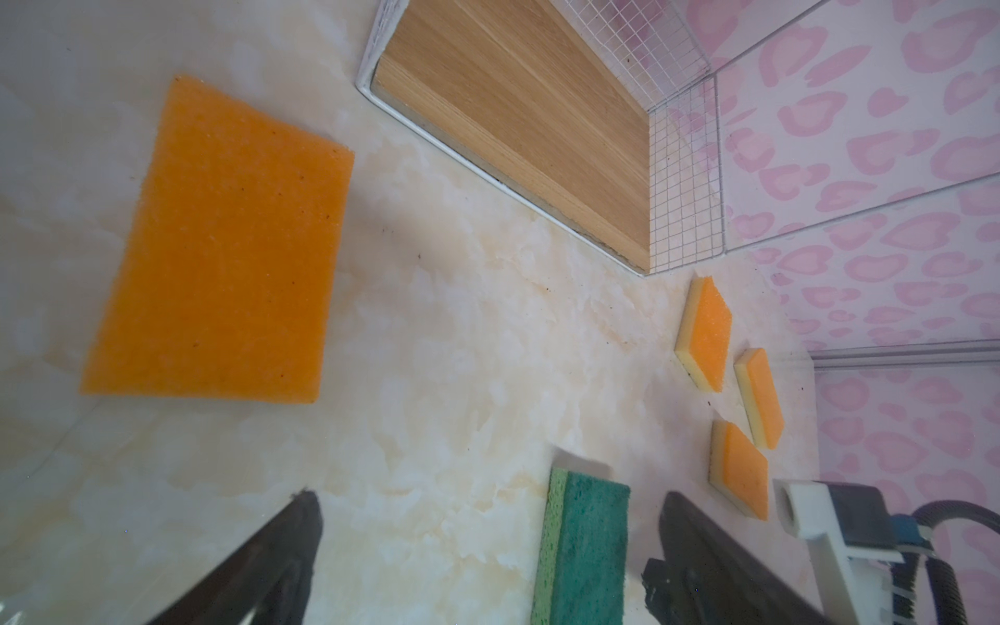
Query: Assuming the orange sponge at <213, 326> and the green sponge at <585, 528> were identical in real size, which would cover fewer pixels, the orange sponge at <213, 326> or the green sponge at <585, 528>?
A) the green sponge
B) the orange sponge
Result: A
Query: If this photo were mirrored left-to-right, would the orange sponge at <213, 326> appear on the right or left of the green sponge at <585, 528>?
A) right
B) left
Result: A
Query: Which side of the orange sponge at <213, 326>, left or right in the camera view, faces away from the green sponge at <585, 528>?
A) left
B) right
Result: A
